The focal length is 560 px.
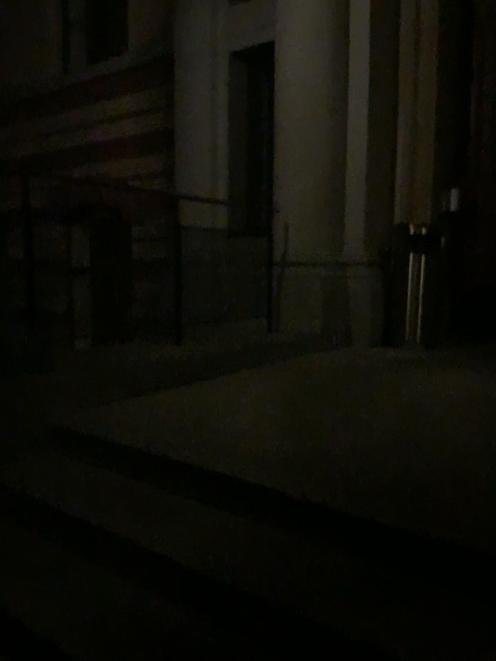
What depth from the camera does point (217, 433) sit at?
7.50 feet

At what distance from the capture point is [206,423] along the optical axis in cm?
246

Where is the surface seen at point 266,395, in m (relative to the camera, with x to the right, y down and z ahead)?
(0.10, 0.38, 2.98)

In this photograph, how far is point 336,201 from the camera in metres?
4.86

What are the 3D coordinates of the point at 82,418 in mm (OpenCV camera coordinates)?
(-750, 434, 2545)

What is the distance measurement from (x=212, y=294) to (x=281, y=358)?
0.71 metres

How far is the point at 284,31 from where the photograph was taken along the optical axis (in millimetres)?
4531

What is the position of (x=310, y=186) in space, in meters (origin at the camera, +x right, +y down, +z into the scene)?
(0.53, -1.16, 4.72)

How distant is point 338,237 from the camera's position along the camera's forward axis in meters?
4.87

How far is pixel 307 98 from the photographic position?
15.1ft

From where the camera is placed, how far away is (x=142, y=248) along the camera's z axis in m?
3.51

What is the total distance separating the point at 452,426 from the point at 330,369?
1267 millimetres

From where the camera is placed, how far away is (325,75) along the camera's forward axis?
466 cm

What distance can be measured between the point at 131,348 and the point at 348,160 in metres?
2.66

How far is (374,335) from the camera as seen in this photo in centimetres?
467
